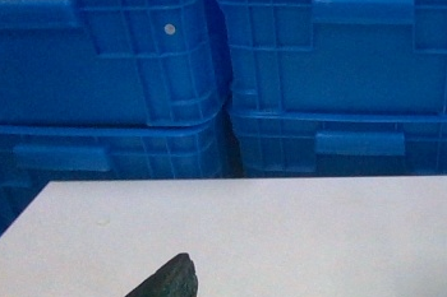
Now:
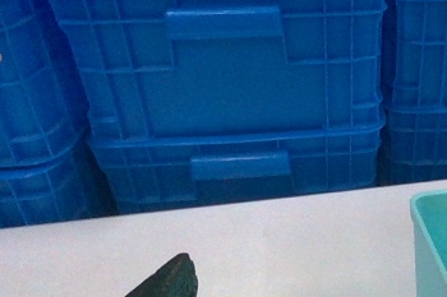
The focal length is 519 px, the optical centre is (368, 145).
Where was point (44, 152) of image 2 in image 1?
[196, 116]
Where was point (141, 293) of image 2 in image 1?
on the gripper
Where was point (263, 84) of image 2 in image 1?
[389, 69]
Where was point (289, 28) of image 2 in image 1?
[420, 18]
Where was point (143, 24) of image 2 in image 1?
[291, 8]
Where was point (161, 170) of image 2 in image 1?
[288, 142]
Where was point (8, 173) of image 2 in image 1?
[165, 132]
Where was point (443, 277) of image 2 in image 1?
out of view
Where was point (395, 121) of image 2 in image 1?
out of view
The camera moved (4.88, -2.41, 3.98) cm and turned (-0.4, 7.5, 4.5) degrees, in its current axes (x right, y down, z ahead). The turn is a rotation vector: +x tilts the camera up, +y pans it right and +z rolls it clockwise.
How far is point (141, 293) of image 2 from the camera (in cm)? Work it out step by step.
In image 1: it moves with the camera, so can't triangulate
Depth ≈ 8.5 cm
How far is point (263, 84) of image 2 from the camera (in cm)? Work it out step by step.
In image 1: (389, 69)
Lens distortion: small
Corrected for the turn = (389, 69) rotated by (0.4, -7.5, -4.5) degrees = (315, 66)
Parallax in x = 315 - 263 = 52 px
Pixels from centre = 315 - 368 = -53 px
Depth = (focal length · move right - pixels from centre · move ahead) / parallax = (519 · 4.88 - (-53) · 3.98) / 52 = (2532.72 - (-210.94)) / 52 = 2743.66 / 52 = 52.8 cm
